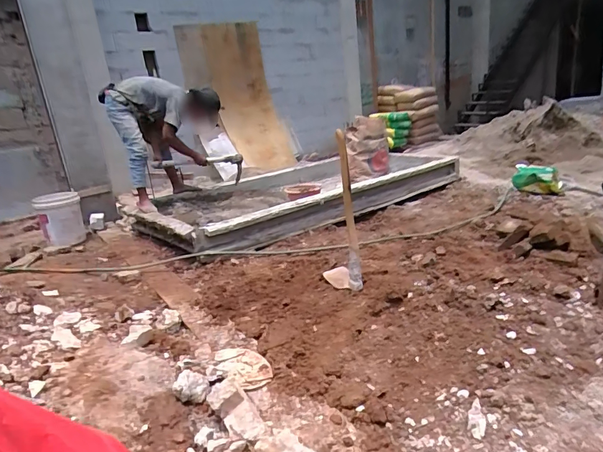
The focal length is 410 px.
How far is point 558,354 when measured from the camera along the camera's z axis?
1.275 metres

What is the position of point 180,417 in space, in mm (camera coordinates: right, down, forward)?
(-329, 520, 1125)

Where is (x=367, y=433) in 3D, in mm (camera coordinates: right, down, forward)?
(174, 549, 1099)

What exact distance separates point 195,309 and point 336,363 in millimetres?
753

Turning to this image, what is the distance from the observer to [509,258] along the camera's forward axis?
6.680 ft

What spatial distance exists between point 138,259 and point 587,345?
2.213 m

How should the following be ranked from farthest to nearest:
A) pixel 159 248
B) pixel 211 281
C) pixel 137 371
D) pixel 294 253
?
pixel 159 248
pixel 294 253
pixel 211 281
pixel 137 371

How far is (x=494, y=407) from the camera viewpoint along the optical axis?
1.118 m

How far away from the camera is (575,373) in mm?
1213

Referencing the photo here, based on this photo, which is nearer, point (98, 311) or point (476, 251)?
point (98, 311)

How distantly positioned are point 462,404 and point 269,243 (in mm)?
1601

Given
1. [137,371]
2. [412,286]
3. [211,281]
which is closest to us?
[137,371]

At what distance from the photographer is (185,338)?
166.9 centimetres

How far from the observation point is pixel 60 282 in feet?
7.334

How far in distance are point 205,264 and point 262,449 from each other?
1342mm

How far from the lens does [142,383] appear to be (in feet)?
3.987

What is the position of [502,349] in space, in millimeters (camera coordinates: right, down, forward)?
(638, 393, 1316)

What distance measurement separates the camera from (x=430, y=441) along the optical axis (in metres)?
1.060

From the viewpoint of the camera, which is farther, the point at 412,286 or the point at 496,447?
the point at 412,286

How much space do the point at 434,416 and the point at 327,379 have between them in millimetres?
325

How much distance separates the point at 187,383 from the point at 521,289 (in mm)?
1295

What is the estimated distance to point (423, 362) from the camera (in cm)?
133.8

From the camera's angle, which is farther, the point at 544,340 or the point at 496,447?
the point at 544,340
